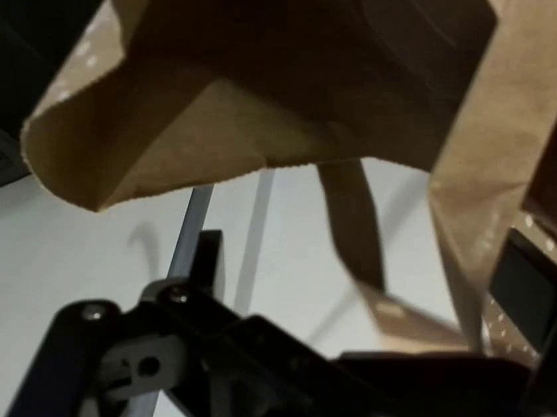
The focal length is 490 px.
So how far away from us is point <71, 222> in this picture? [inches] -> 48.9 inches
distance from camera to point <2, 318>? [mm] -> 1144 millimeters
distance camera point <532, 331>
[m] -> 0.136 meters
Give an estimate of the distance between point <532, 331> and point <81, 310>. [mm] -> 117 millimeters
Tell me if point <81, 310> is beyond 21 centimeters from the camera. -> no
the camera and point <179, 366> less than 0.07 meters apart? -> no
